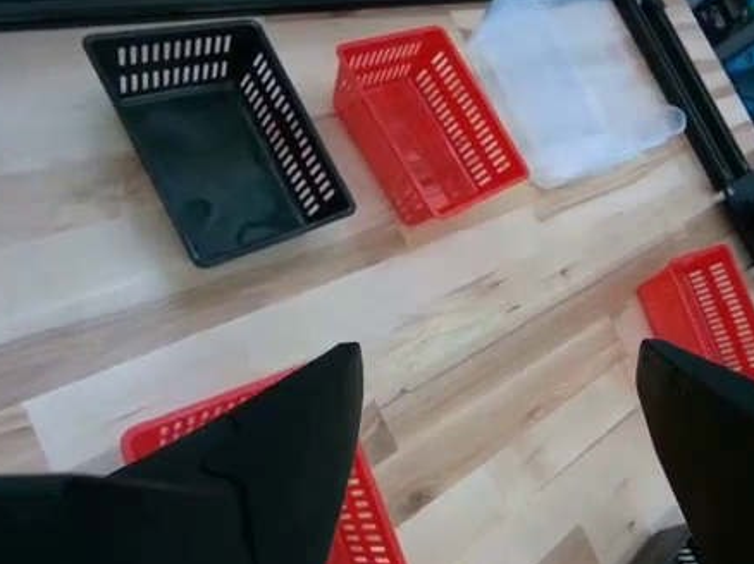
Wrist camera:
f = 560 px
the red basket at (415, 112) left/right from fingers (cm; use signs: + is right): -4
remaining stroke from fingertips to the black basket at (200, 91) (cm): 33
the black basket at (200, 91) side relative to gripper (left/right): left
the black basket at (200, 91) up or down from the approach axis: up
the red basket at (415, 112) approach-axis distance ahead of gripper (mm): 429
